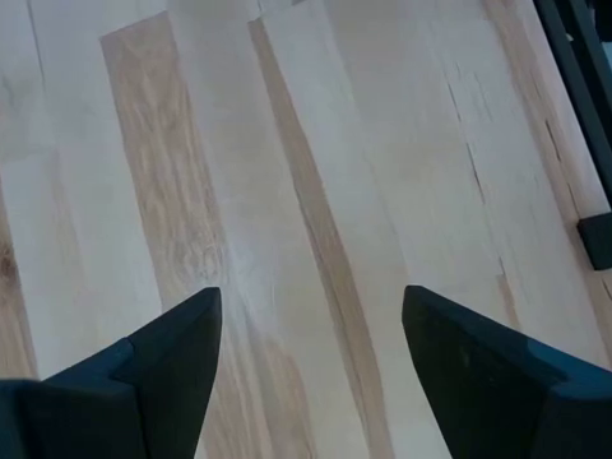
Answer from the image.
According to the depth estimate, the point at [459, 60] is 9 inches from the camera.
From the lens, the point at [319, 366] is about 9 inches away.
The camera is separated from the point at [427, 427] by 8 inches.
